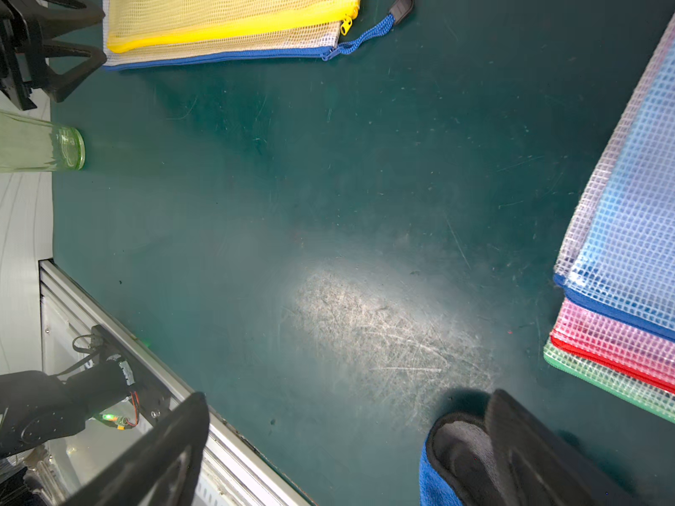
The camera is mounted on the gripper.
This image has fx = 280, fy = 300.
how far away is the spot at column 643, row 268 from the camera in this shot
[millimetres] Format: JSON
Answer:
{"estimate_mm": 160}
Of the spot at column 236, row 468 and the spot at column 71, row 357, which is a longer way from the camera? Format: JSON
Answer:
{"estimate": "spot at column 71, row 357"}
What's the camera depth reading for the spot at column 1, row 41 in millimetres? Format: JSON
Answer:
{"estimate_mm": 235}
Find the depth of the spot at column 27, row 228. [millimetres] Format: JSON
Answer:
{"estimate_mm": 522}
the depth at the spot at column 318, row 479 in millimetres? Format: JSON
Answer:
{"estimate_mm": 309}
